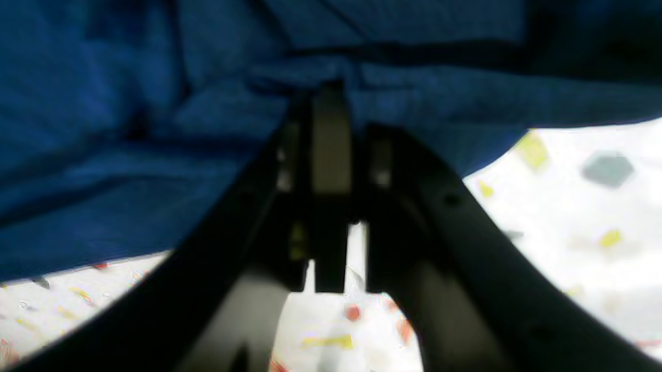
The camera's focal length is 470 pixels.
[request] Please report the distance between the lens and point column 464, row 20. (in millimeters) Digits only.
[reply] 114
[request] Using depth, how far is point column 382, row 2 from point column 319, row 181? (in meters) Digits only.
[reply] 0.055
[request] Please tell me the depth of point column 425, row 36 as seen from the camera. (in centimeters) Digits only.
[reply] 11.8
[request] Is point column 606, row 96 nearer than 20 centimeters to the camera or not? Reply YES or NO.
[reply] YES
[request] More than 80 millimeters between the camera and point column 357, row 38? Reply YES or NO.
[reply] YES
